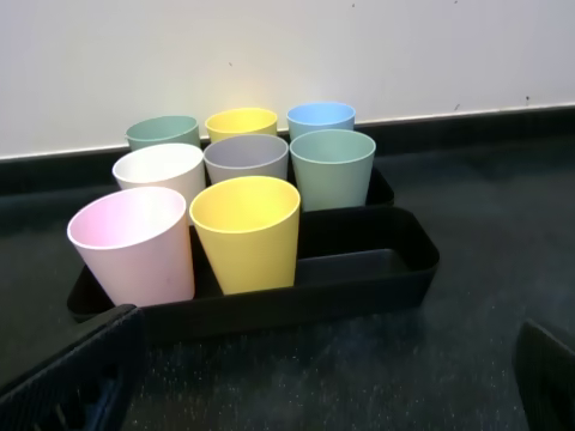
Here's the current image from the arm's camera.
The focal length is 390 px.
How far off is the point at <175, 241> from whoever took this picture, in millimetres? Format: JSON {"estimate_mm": 259}
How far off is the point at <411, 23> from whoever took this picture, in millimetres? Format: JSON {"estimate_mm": 431}
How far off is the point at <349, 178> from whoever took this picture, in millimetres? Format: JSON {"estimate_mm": 321}
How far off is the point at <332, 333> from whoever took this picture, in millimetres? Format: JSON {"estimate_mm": 275}
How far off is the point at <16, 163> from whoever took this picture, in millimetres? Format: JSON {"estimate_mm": 452}
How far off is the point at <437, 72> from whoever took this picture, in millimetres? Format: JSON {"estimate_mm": 463}
